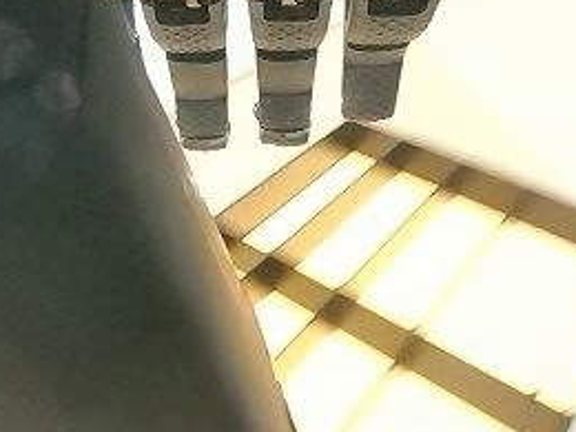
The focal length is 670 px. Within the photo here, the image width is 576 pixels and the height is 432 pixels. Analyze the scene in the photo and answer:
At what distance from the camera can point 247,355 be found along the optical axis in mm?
76

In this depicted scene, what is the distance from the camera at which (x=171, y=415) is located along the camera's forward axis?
0.221 ft

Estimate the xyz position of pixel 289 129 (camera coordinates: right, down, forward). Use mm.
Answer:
(0, -24, 193)

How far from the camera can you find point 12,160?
0.174ft

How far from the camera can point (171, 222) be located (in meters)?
0.065

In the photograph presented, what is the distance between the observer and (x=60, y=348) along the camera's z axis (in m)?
0.059

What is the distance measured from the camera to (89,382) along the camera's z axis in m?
0.061

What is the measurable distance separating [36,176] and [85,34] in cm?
1.3

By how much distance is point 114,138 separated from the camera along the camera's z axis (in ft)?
0.192

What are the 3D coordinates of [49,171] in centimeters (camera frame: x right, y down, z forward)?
(-2.0, -0.4, 5.5)

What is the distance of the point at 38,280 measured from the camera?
0.056m

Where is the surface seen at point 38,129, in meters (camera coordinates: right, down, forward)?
(-0.021, -0.007, 0.054)

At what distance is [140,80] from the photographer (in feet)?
0.203
